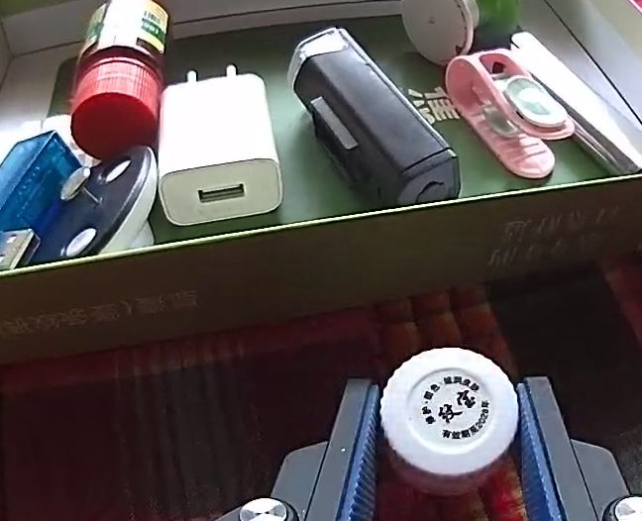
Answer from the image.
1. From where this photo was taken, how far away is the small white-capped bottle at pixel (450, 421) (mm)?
Approx. 110 mm
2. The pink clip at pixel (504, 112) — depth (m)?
Approx. 0.172 m
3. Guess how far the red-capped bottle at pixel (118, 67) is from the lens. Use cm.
Approx. 16.7 cm
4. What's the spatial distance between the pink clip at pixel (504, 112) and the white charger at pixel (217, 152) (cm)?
Approx. 8.4 cm
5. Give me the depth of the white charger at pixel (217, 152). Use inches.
Approx. 6.2 in
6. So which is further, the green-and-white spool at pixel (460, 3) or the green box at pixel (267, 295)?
The green-and-white spool
